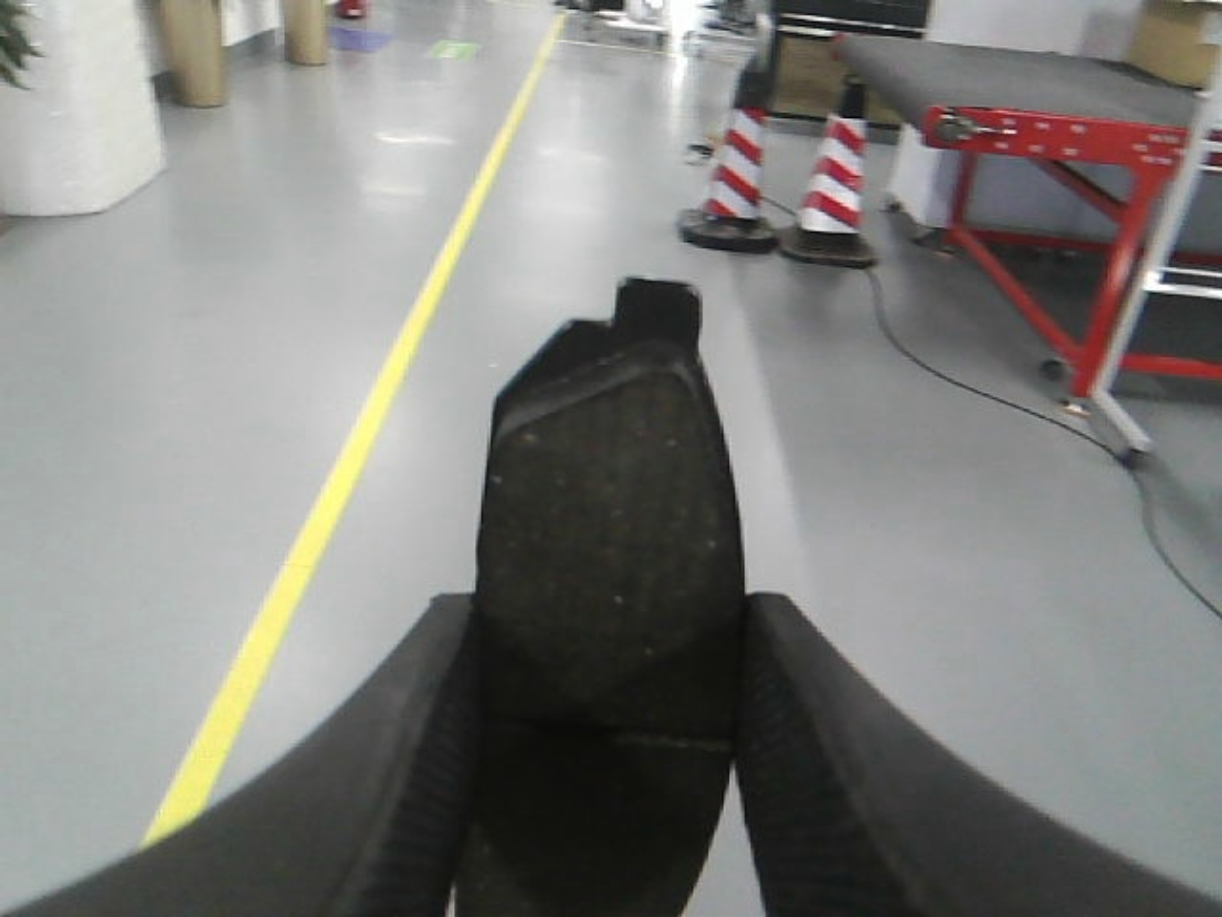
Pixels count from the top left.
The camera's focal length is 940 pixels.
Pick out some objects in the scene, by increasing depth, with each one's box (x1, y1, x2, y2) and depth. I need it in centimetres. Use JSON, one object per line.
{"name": "black cable", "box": [865, 269, 1222, 621], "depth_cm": 220.0}
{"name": "red metal table", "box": [838, 34, 1222, 399], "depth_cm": 230.4}
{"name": "green plant", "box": [0, 0, 38, 86], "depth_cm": 279.2}
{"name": "white cylindrical planter", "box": [0, 0, 164, 216], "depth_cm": 308.1}
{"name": "red and white traffic cone", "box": [779, 78, 876, 267], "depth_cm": 357.5}
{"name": "red and white traffic cone", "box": [678, 67, 777, 252], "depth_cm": 361.0}

